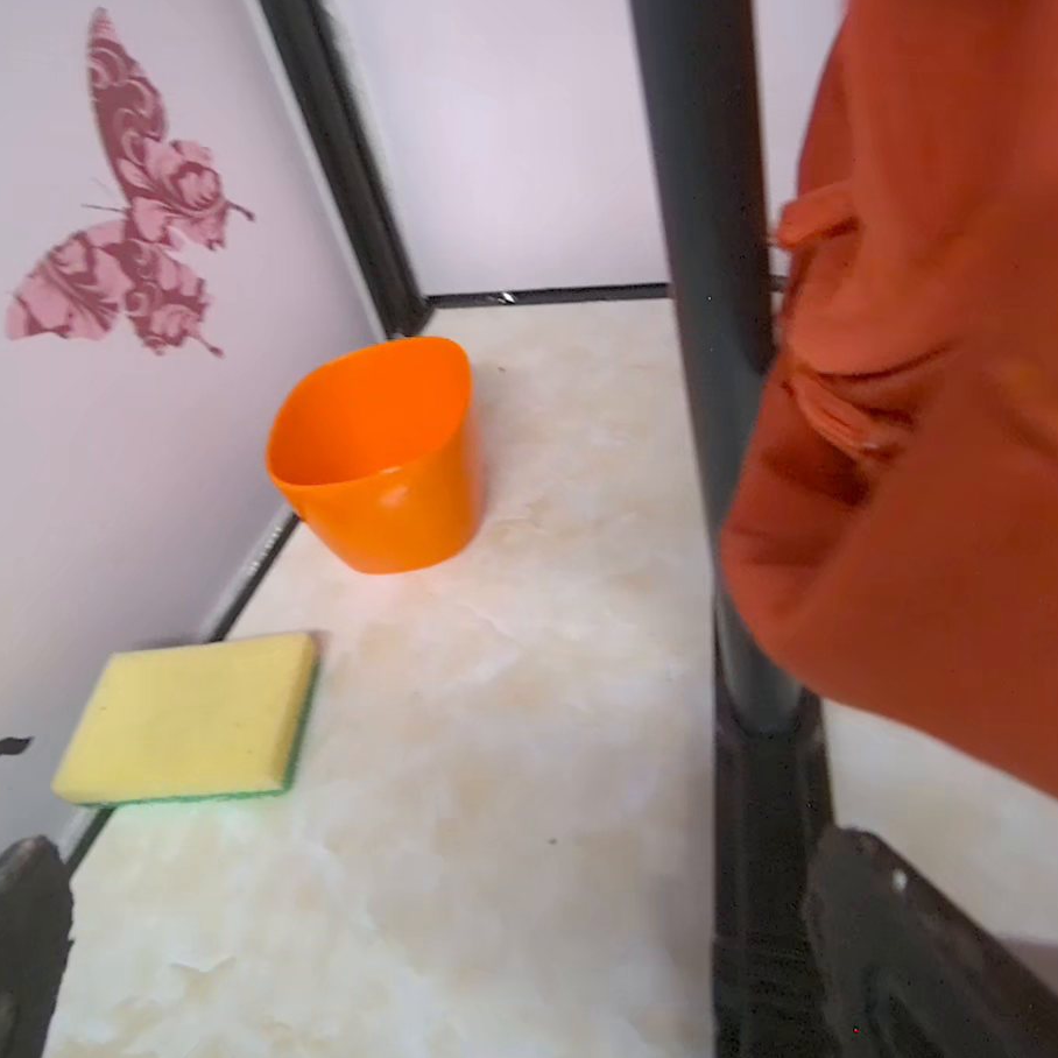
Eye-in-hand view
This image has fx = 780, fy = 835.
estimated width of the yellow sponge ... 7.2cm
